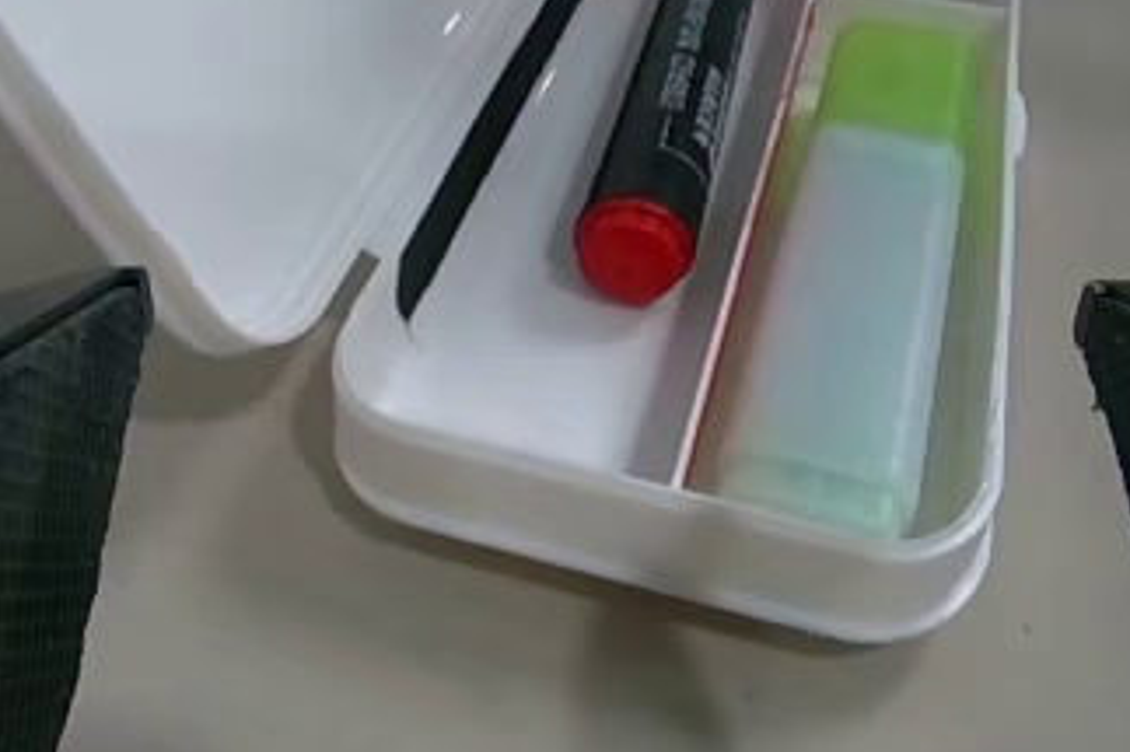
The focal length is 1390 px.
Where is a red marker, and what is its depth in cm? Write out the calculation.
Position in the image: (662, 89)
Endpoints: (627, 84), (729, 109)
Span in the image = sqrt((729 - 627)**2 + (109 - 84)**2) = 105 px
Real span ~ 1.8 cm
Distance from the camera = focal length * real span / span in the image = 1390 * 1.8 / 105 = 23.8 cm
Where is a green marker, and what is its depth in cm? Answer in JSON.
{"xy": [865, 232], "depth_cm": 21.1}
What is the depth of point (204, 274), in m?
0.172
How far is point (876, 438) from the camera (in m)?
0.179
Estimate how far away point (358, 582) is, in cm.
17.8
